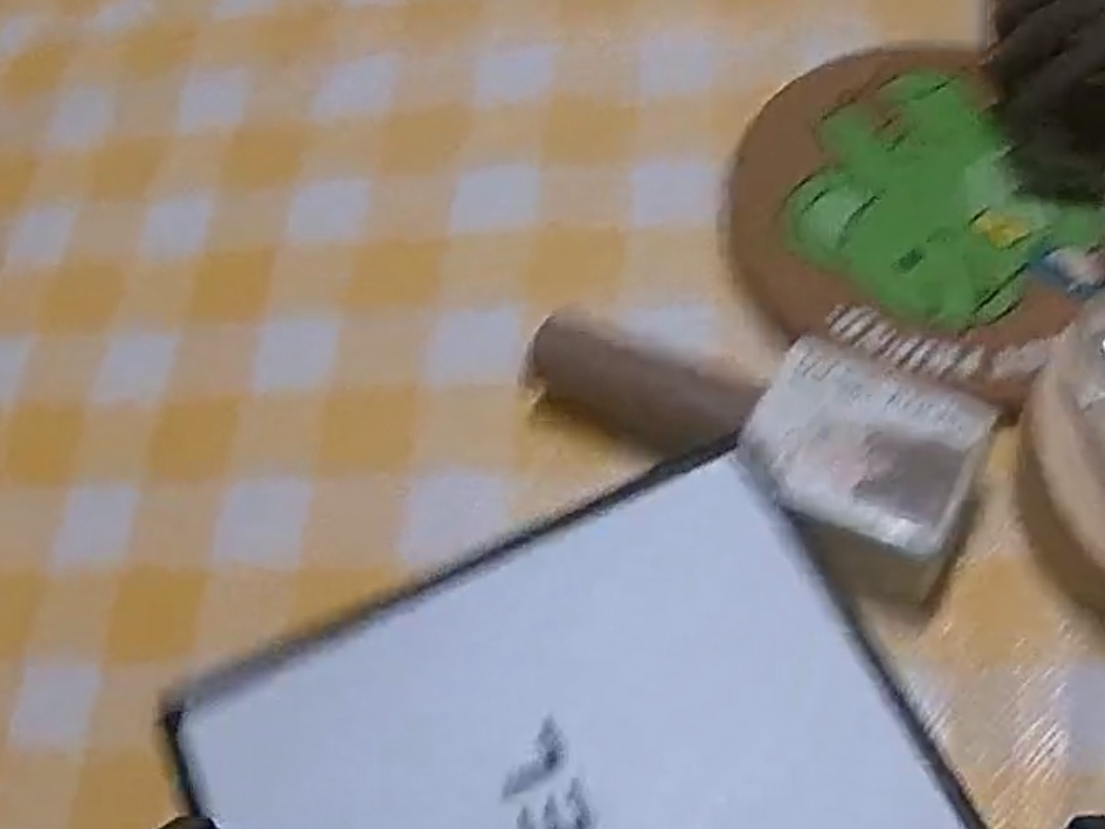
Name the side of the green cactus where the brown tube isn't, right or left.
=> right
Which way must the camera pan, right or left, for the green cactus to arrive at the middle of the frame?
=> right
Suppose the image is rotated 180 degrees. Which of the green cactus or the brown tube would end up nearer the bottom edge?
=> the green cactus
